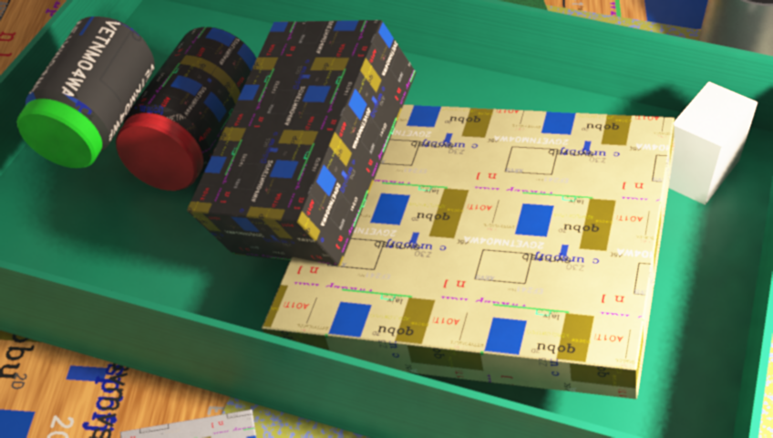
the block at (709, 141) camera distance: 896mm
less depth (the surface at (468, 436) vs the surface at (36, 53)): the surface at (468, 436)
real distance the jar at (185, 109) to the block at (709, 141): 399mm
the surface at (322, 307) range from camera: 792mm
